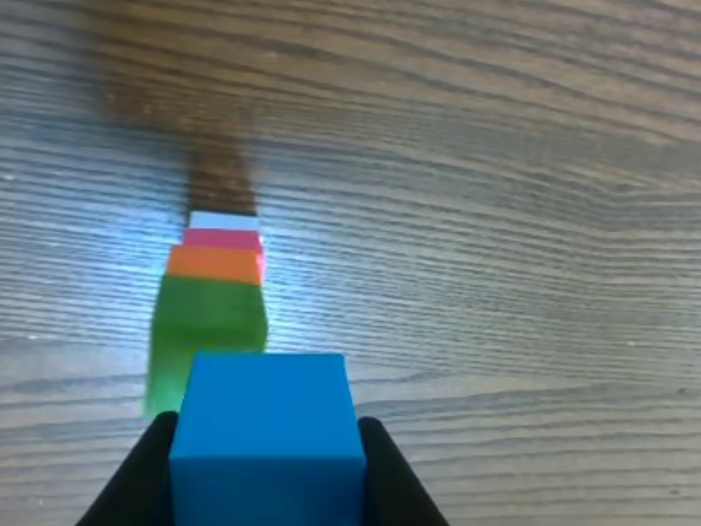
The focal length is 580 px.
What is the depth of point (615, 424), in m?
0.28
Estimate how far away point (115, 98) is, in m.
0.21
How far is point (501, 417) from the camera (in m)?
0.27
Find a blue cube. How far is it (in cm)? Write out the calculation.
Pixel: (266, 450)
Edges: (170, 468), (365, 468)
Span in the image = 365 − 170 = 195 px
Physical span ≈ 2.5 cm
Distance = focal length × physical span ÷ span in the image = 580 × 2.5 ÷ 195 = 7.4 cm
